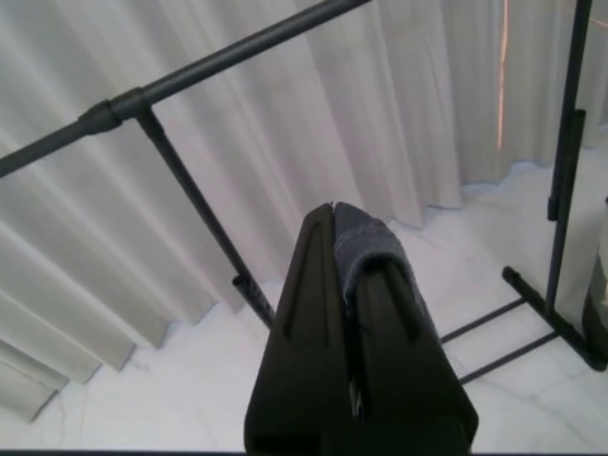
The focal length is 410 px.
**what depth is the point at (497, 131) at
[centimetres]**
I'd say 153.0 centimetres.

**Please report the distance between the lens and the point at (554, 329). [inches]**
49.2 inches, roughly.

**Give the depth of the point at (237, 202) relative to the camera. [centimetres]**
The point at (237, 202) sits about 142.2 centimetres away.

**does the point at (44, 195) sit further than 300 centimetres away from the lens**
no

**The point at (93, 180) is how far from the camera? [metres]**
Roughly 1.234 metres.

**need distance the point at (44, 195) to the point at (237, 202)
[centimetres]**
It comes to 58.6 centimetres.

